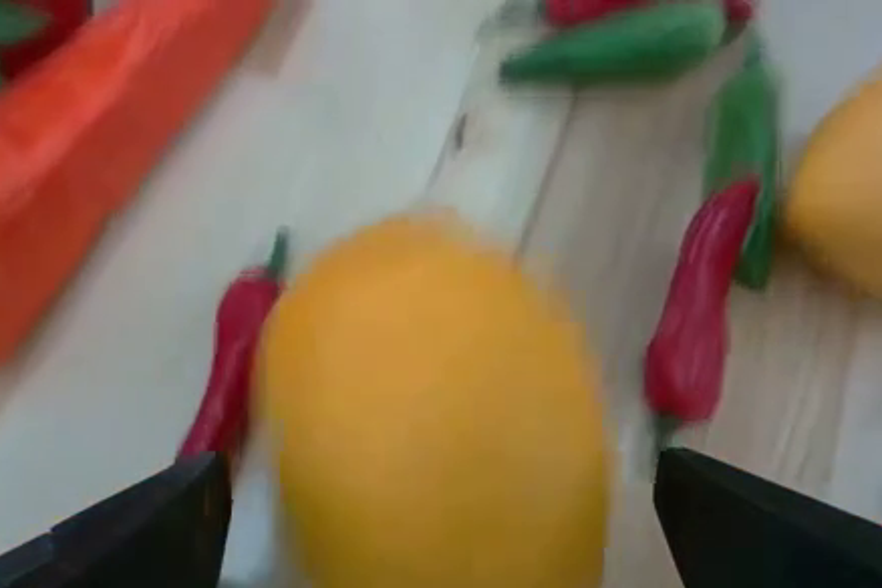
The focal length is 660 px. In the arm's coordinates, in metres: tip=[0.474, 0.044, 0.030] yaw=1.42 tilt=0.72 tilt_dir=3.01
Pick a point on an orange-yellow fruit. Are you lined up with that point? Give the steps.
Orange-yellow fruit: at (431, 409)
Spot straight below the gripper: (443, 483)
Gap right in the picture ≈ -0.002 m
Gap up in the picture ≈ 0.007 m
Picture right, in the arm's axes = (cos(yaw), sin(yaw)) = (cos(1.42), sin(1.42)) = (0.150, 0.989)
Picture up, in the arm's axes = (-sin(yaw), cos(yaw)) = (-0.989, 0.150)
Move = gap right × picture right + gap up × picture up = -0.002 × (0.150, 0.989) + 0.007 × (-0.989, 0.150) = (-0.007, -0.001) m
Goal = tip + move = (0.474, 0.044) + (-0.007, -0.001) = (0.467, 0.043) m
Distance to move = √((-0.007)² + (-0.001)²) = 0.007 m
Lined up (within 0.02 m)? 0.007 < 0.02, so yes
